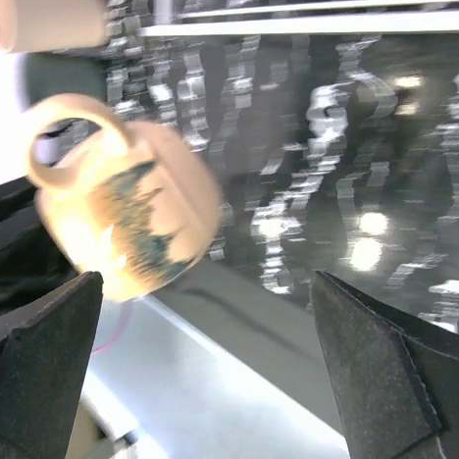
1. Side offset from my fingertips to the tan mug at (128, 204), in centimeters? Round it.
Left: 4 centimeters.
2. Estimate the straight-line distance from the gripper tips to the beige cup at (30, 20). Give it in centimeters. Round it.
41 centimeters.
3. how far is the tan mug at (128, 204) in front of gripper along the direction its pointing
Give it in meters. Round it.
0.05 meters.
